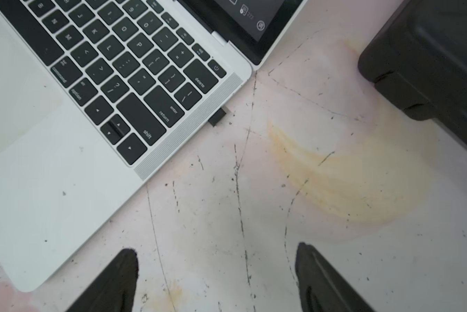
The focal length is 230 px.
how much do we shift the wrist sideways to center the fingers on the laptop at pixel 73,40
Round it.
12 centimeters left

How much up-down offset separates the laptop at pixel 73,40 from the TCP's approach line in the tool frame? Round it.
6 centimeters up

Question for the scene: gripper goes 30 centimeters ahead in its facing direction — is the laptop at pixel 73,40 still beyond it? True or false?
false

